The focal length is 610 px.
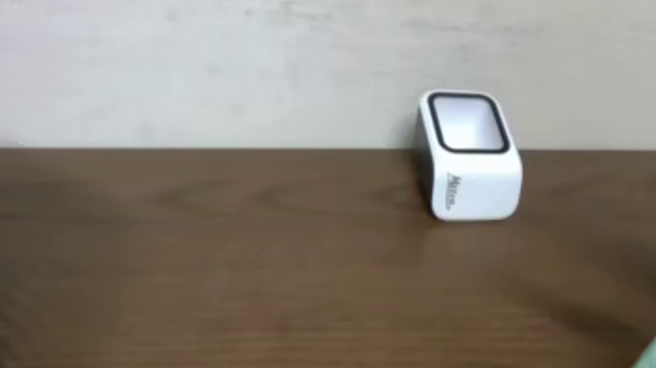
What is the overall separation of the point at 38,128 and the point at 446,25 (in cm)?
42.1

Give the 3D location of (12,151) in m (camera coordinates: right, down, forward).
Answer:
(-0.301, -0.029, 0.656)

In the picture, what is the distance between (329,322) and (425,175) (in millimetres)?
208

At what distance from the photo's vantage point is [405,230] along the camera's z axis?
0.57 m

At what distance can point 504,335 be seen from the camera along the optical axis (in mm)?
448

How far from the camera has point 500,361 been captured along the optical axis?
0.42 m

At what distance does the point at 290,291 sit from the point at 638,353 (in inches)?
10.90

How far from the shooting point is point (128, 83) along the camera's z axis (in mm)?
648

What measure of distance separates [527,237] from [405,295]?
15.7 centimetres

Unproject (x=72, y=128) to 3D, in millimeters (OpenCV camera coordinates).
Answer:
(-249, -53, 666)

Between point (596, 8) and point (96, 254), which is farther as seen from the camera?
point (596, 8)

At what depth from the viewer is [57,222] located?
55.5cm

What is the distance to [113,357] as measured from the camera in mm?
422

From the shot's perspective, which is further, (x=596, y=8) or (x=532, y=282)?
(x=596, y=8)

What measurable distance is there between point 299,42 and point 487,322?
342 millimetres

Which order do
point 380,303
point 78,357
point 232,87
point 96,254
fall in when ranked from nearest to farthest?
point 78,357 < point 380,303 < point 96,254 < point 232,87

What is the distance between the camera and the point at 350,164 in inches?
26.39

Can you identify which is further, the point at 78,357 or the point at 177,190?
the point at 177,190

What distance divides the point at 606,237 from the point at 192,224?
15.47 inches

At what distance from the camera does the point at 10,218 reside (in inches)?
21.83

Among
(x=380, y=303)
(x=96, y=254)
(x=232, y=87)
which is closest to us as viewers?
(x=380, y=303)

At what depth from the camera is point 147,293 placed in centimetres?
47.9

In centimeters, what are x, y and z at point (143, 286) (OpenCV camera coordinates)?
(-13.6, 7.9, 48.6)
